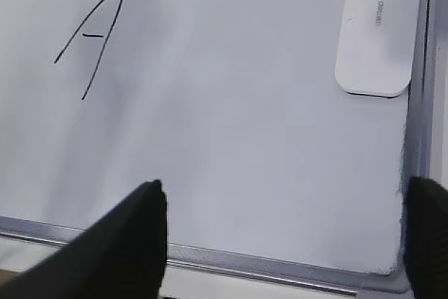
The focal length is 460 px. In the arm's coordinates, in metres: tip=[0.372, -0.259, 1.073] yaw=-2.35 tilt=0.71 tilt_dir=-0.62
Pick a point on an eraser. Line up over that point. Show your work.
Eraser: pixel (380, 24)
Spot straight below the gripper: (320, 231)
Offset right in the image ≈ 0.054 m
Offset up in the image ≈ 0.164 m
Image right, in the arm's axes = (cos(yaw), sin(yaw)) = (cos(-2.35), sin(-2.35)) = (-0.703, -0.711)
Image up, in the arm's axes = (-sin(yaw), cos(yaw)) = (0.711, -0.703)
Move = offset right × image right + offset up × image up = 0.054 × (-0.703, -0.711) + 0.164 × (0.711, -0.703) = (0.079, -0.154) m
Target = tip + move = (0.372, -0.259) + (0.079, -0.154) = (0.451, -0.413) m
Distance to move = √(0.079² + (-0.154)²) = 0.173 m
Lined up already (within 0.02 m)? 0.173 ≥ 0.02, so no
